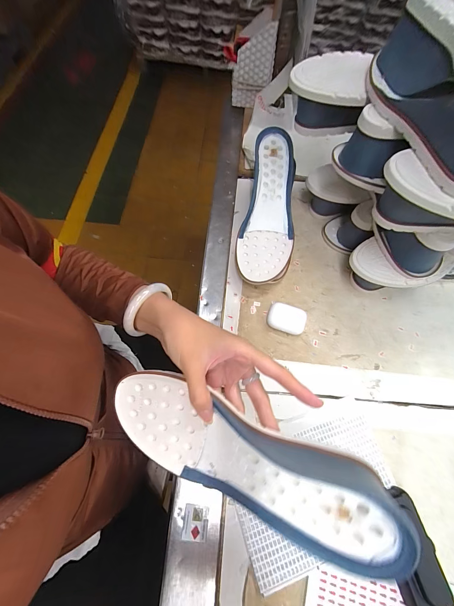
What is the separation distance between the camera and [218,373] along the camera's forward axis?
0.899 ft

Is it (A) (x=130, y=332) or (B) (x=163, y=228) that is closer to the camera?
(A) (x=130, y=332)

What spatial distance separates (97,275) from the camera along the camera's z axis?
1.067ft

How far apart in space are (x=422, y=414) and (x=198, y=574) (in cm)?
36.2

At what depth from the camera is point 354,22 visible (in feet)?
5.113

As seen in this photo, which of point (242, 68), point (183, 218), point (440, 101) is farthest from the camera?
point (183, 218)

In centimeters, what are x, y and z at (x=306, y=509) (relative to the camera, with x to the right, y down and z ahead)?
(6.2, 16.1, 19.7)

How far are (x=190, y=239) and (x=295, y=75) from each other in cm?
113.8

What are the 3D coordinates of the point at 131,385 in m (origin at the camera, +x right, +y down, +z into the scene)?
(-0.103, 0.089, 0.273)

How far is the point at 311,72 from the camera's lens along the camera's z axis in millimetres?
339

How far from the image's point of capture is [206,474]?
0.827 ft

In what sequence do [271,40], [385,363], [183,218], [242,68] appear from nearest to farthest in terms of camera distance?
[385,363] < [271,40] < [242,68] < [183,218]

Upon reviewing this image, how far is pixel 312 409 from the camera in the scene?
0.355 metres

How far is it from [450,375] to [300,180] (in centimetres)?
44.5

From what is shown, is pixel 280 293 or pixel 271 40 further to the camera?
pixel 271 40

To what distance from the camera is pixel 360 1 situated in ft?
4.680

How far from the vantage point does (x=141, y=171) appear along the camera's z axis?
166.7 centimetres

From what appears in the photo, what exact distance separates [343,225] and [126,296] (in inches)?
15.67

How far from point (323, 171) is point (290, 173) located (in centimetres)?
7.2

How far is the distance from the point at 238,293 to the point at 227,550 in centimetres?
34.2

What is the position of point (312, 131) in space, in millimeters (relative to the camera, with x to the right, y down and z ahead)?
(132, -264, 390)

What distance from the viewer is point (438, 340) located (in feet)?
1.340

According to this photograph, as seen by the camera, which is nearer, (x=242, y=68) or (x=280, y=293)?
(x=280, y=293)
